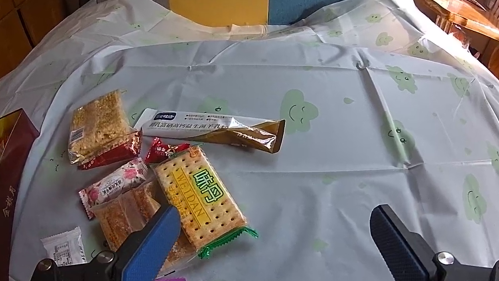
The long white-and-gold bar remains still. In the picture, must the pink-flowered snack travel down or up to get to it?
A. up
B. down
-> A
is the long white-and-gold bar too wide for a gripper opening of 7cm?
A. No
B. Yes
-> A
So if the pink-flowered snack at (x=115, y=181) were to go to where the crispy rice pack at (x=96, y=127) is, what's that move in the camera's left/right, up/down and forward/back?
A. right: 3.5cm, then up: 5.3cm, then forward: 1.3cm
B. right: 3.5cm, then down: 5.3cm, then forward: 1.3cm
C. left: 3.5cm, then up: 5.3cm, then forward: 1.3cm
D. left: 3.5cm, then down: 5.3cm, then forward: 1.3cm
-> C
